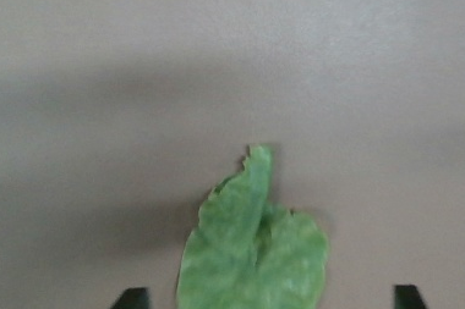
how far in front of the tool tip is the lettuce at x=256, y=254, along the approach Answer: 16.7 cm
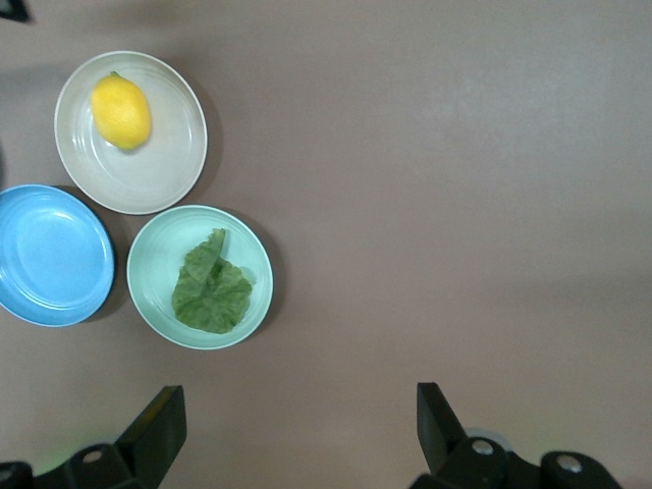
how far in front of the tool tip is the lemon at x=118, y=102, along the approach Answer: 30.8 cm
